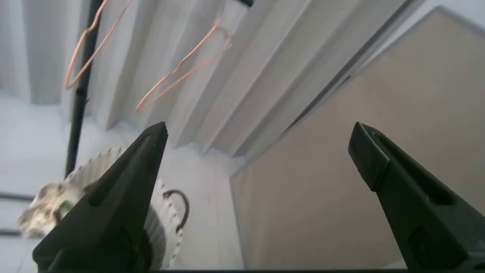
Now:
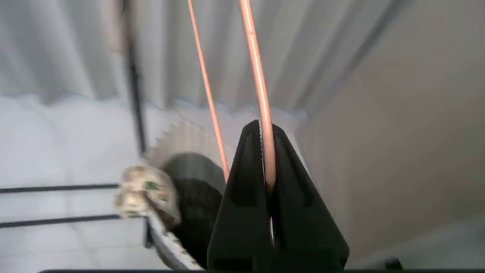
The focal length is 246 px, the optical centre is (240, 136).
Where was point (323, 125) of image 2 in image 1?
[258, 173]
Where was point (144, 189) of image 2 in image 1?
[58, 208]
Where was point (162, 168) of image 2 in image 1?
[84, 189]
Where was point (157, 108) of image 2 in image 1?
[98, 126]
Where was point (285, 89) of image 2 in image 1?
[230, 134]
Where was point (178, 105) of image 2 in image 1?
[123, 128]
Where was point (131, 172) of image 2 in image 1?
[51, 189]
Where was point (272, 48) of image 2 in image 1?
[224, 96]
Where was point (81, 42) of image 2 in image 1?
[34, 44]
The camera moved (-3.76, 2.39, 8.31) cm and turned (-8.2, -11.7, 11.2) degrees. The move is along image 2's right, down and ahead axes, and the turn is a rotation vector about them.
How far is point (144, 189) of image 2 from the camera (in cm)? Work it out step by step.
In image 1: (58, 208)
Lens distortion: small
With the camera's turn undone = (58, 208) rotated by (8.2, 11.7, -11.2) degrees = (142, 190)
Disparity in x = 142 - 144 = -2 px, too small to triangulate
Depth by eye ≈ 61.6 cm
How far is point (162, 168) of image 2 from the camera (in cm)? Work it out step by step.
In image 1: (84, 189)
Lens distortion: small
With the camera's turn undone = (84, 189) rotated by (8.2, 11.7, -11.2) degrees = (158, 171)
Disparity in x = 158 - 162 = -4 px, too small to triangulate
Depth by eye ≈ 86.9 cm
